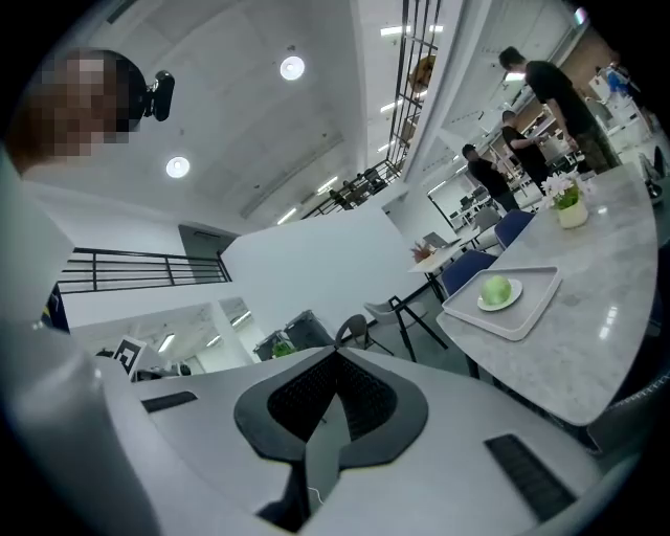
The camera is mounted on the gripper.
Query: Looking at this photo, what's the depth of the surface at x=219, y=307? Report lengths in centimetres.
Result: It's about 282 cm away.
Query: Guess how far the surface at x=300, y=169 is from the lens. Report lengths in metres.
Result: Its depth is about 5.01 m.
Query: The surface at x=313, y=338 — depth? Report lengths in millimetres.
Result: Its depth is about 2619 mm.
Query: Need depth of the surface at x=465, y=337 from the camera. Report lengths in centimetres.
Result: Around 38 cm.
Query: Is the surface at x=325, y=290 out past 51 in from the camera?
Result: Yes
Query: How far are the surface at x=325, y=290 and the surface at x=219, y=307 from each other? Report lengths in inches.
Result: Best guess: 89 in.
